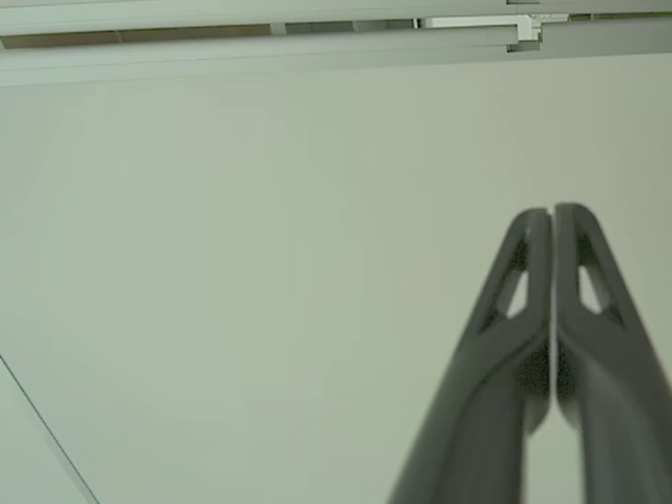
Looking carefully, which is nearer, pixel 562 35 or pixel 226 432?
pixel 562 35

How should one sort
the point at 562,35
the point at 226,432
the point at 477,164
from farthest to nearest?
the point at 226,432, the point at 477,164, the point at 562,35

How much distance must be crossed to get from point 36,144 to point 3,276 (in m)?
0.22

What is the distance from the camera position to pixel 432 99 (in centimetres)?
76.0

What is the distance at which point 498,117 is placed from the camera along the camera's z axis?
75.7 centimetres

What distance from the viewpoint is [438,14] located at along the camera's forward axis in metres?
0.70

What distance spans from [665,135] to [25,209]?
2.534ft

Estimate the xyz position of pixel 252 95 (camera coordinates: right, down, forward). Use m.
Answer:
(-0.090, -0.174, 0.798)

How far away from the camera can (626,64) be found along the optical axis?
0.69m

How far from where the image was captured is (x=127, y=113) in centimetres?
83.9

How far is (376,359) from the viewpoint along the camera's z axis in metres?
1.03

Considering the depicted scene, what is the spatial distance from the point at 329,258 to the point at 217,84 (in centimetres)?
26.1

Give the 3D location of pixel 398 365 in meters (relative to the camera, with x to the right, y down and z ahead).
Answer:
(0.092, 0.164, 1.030)

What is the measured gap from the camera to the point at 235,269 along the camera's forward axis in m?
0.96

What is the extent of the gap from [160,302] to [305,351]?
0.20 meters

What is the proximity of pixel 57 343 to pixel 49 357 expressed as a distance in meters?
0.03

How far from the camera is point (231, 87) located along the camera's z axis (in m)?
0.80

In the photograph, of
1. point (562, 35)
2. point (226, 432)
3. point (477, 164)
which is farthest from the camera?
point (226, 432)

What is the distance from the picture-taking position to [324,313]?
98.8 cm

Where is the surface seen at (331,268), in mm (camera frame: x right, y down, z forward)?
(-3, 20, 935)

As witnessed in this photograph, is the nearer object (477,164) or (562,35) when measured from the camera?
(562,35)

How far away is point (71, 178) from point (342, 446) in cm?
56.6
